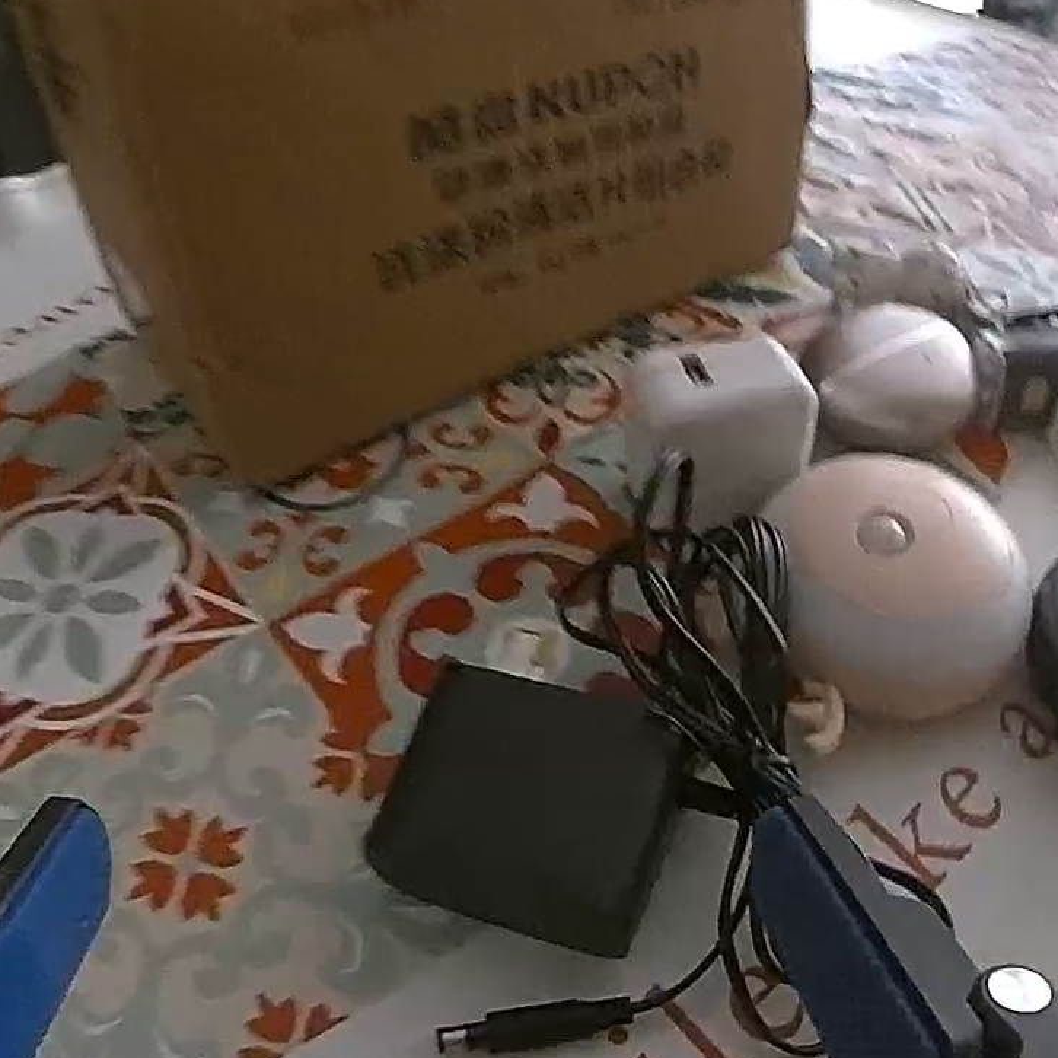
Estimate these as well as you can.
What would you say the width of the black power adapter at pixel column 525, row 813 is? Approximately 51 millimeters.
